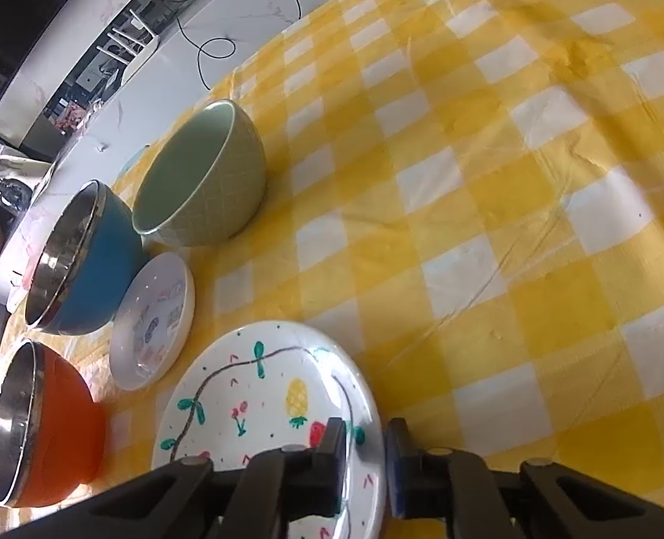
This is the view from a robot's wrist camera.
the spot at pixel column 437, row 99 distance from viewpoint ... 23.3 centimeters.
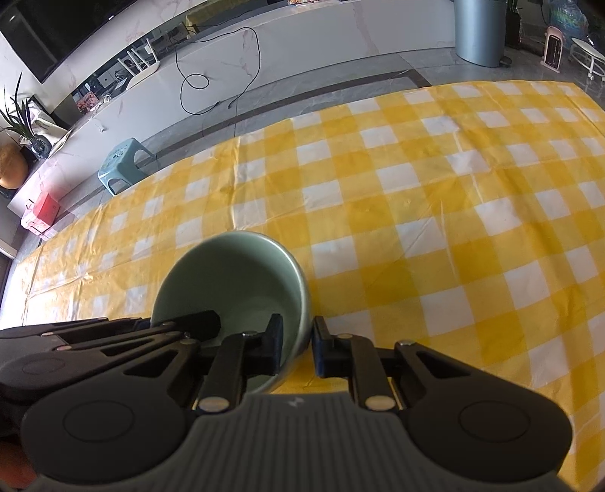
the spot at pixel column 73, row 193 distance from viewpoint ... 136.1 centimeters.
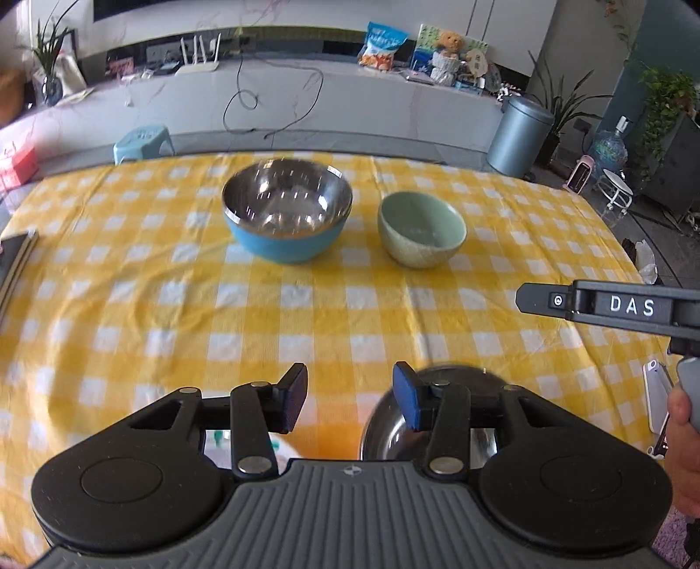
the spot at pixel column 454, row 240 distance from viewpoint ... 34.4 centimeters.
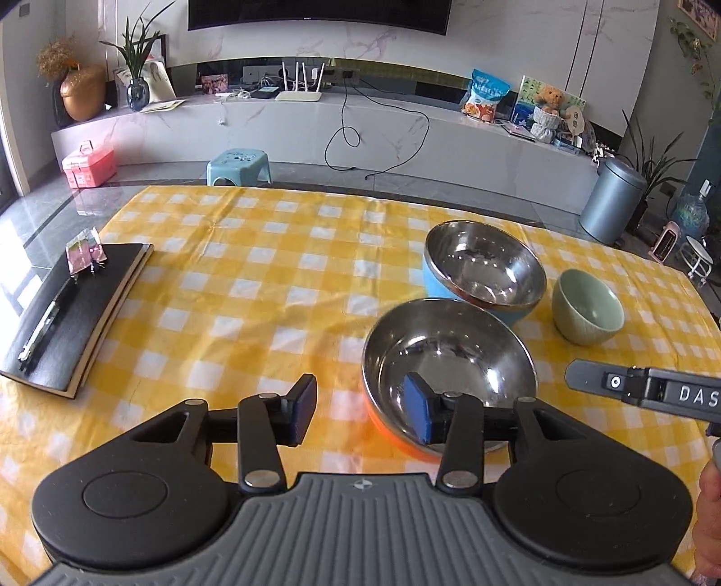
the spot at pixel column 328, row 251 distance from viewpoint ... 39.6 centimeters.
